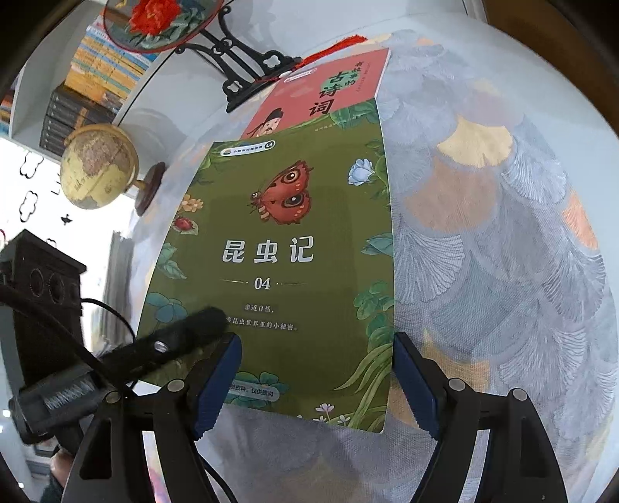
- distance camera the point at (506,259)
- 9.0 cm or so.
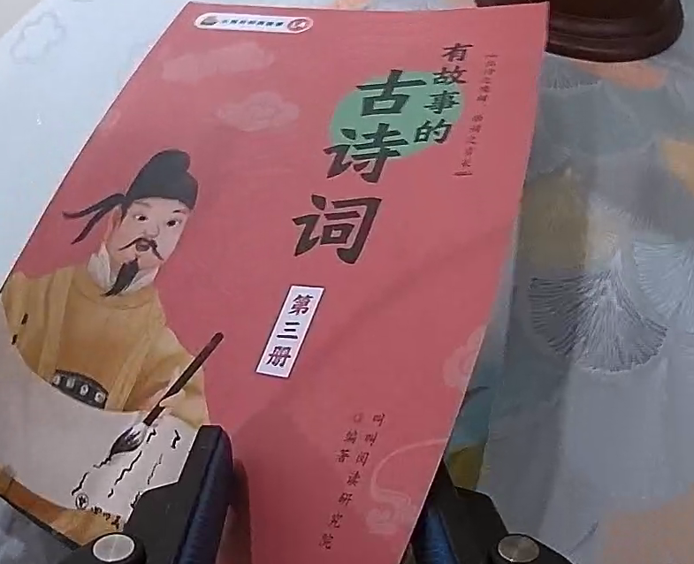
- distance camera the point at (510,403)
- 18.0 cm or so.
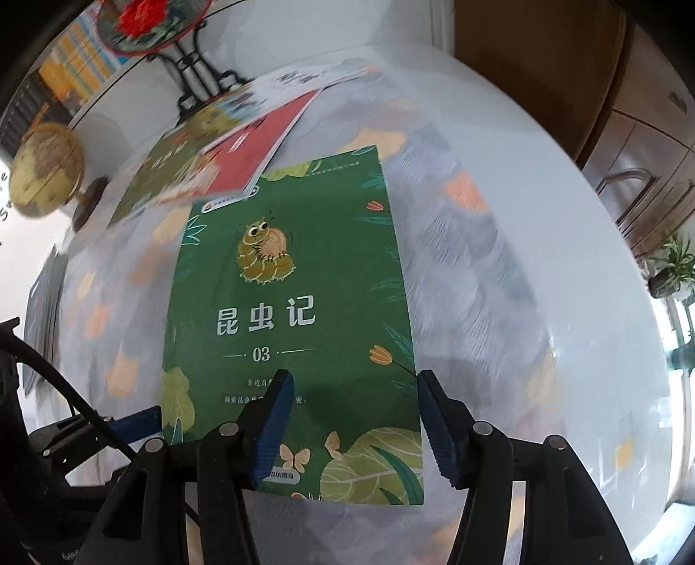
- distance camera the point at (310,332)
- 13.4 cm or so.
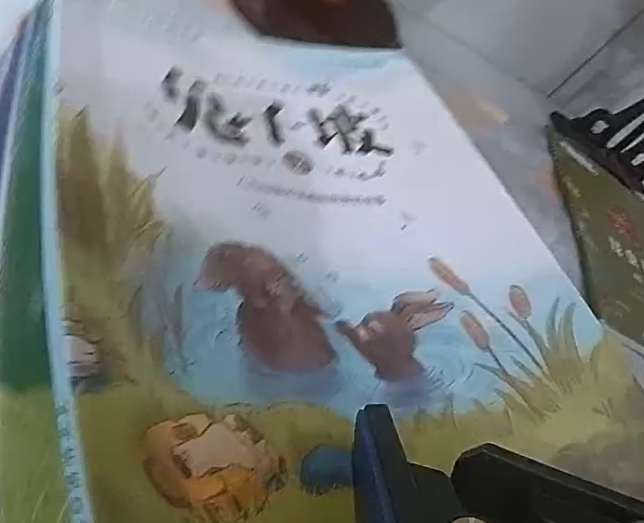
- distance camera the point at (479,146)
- 39.9 cm or so.
